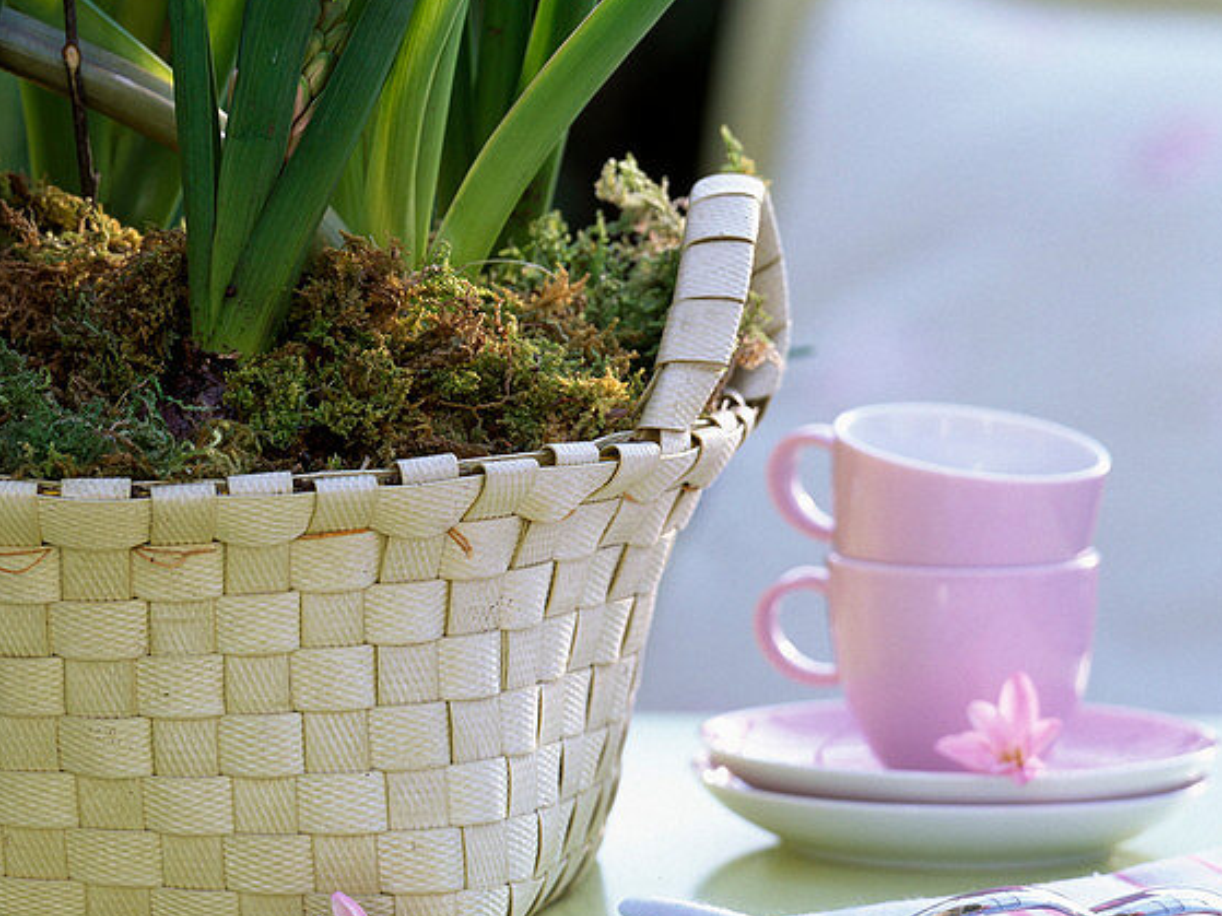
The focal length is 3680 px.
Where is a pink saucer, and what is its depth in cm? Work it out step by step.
Location: (855, 772)
Opposite edges: (707, 753), (1207, 761)
Span in the image = √((1207 − 707)² + (761 − 753)²) = 500 px
Physical span ≈ 13.6 cm
Depth = focal length × physical span ÷ span in the image = 3680 × 13.6 ÷ 500 = 100.1 cm
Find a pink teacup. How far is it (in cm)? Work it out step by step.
Location: (945, 486)
Opposite edges: (770, 475), (1102, 492)
Span in the image = √((1102 − 770)² + (492 − 475)²) = 332 px
Physical span ≈ 8.8 cm
Depth = focal length × physical span ÷ span in the image = 3680 × 8.8 ÷ 332 = 97.5 cm
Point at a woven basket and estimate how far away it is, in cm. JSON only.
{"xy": [7, 678], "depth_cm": 86.1}
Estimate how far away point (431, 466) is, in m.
0.84
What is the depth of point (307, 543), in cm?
84.6
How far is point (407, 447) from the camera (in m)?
0.86
